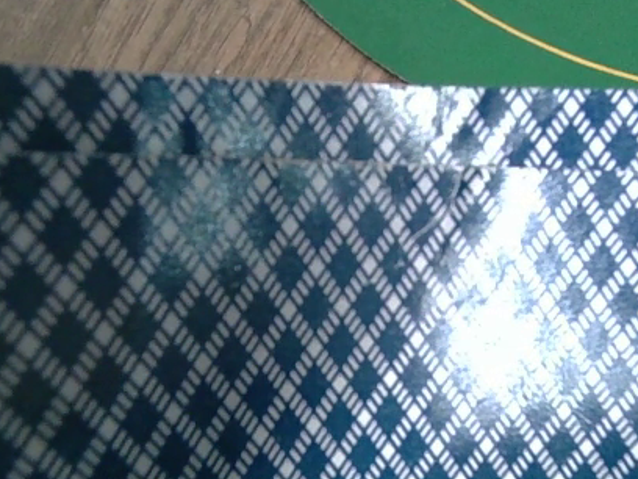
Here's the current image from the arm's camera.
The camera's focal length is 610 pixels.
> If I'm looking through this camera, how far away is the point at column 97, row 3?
~244 millimeters
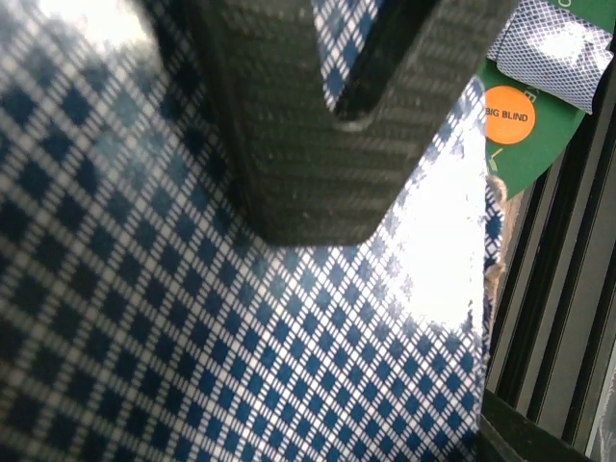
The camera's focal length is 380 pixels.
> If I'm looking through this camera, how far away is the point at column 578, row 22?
~296 millimeters
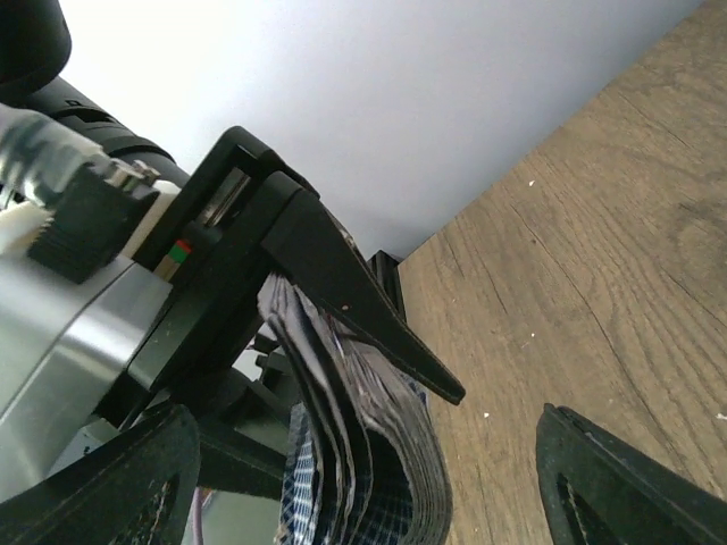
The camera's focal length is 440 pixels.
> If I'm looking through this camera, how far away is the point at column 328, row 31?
~503 millimeters
